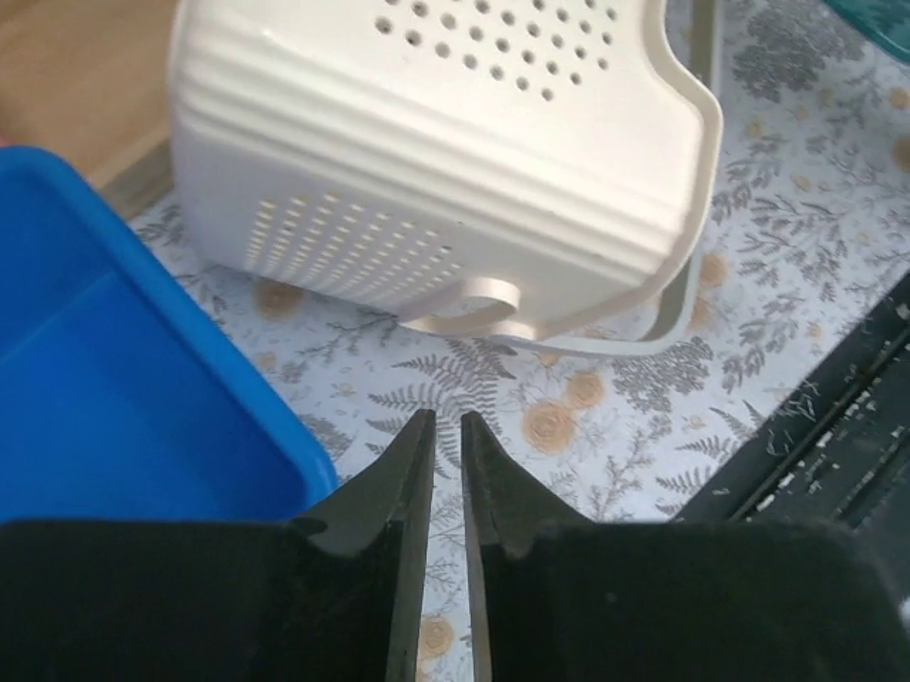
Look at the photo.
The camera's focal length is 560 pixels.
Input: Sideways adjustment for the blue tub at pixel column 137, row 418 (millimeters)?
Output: 241 millimeters left
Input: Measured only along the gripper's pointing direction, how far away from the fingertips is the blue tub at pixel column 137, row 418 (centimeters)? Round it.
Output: 15 centimeters
